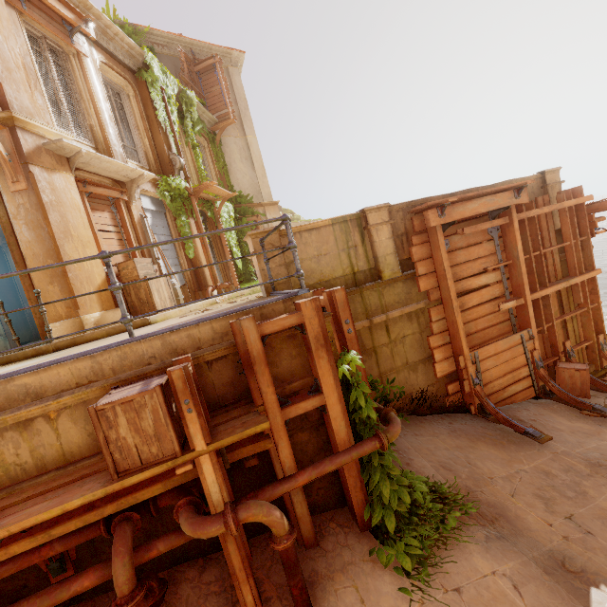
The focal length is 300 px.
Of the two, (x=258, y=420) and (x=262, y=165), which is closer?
(x=258, y=420)

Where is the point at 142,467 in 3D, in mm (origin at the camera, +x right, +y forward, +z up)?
(-1381, 2607, -1406)

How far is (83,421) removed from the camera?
120 inches

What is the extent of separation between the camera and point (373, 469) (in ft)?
11.9

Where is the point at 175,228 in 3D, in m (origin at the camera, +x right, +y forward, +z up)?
(-4.74, 11.27, 2.80)

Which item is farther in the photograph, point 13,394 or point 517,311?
point 517,311

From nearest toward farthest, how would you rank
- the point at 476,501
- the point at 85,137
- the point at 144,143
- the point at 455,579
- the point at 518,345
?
the point at 455,579 < the point at 476,501 < the point at 518,345 < the point at 85,137 < the point at 144,143

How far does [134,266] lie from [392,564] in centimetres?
777

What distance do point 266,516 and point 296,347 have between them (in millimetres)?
1708

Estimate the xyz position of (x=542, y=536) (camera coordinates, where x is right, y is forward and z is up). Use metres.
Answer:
(2.89, 3.66, -2.81)

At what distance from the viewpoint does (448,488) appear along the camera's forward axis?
4348 mm

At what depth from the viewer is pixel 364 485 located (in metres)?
3.76

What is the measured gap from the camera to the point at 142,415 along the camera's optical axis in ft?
8.52

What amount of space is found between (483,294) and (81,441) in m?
7.52

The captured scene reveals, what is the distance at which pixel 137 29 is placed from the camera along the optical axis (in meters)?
13.8

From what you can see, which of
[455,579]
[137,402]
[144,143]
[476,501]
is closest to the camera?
[137,402]

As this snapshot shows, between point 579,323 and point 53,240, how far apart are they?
12.6 m

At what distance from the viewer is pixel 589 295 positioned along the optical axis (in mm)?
7965

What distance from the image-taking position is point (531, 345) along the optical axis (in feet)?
22.9

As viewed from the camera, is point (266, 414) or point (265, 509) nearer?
point (265, 509)

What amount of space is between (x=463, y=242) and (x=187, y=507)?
22.3ft

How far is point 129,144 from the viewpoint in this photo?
1044 cm

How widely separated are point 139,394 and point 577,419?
7748 mm
